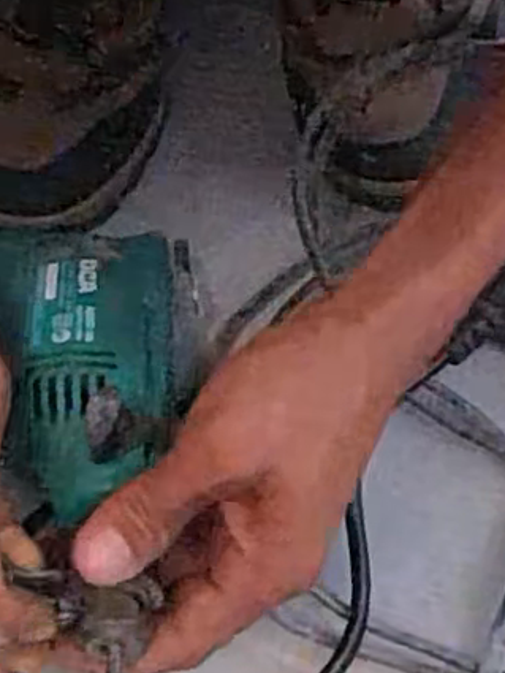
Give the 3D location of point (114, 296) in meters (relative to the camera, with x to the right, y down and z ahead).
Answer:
(-0.051, -0.014, 0.359)

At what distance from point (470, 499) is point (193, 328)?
0.127 m

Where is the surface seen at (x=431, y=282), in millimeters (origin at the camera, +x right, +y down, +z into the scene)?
(52, -16, 291)

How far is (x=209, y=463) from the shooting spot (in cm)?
27.9

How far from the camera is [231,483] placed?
0.277 meters

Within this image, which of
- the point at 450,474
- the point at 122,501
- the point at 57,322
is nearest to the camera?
the point at 122,501

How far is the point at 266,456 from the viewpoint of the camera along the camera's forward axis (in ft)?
0.912

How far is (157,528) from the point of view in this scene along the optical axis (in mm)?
280

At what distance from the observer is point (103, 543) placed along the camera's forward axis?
0.278 metres

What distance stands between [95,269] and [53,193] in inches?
2.85

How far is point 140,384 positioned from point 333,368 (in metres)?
0.081

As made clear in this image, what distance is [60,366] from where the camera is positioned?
0.328m

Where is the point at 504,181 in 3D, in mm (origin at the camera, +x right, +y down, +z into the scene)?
(72, -44, 287)

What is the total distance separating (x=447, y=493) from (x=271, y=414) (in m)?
0.128

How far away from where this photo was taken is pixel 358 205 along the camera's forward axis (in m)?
0.423

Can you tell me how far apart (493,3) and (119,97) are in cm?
16.5

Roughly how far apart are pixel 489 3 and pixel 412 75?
0.051 m

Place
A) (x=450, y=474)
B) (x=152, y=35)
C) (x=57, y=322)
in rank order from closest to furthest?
(x=57, y=322) < (x=450, y=474) < (x=152, y=35)

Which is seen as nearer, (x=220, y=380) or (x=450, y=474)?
(x=220, y=380)

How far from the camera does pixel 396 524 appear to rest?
1.246 ft

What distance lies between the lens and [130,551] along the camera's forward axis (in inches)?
10.99

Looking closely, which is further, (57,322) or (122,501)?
(57,322)

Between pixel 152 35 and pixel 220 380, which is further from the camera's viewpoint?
pixel 152 35
